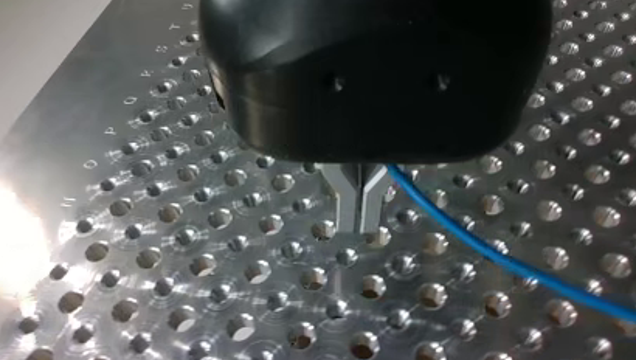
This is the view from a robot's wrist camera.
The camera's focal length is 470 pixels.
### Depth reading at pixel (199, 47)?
~0.249 m

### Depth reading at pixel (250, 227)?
~0.176 m

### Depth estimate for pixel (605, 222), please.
~0.168 m

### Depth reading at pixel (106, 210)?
~0.185 m

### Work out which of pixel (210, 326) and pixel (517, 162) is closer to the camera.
pixel (210, 326)

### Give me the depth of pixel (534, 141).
~0.194 m

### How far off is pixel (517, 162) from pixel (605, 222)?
~0.038 m

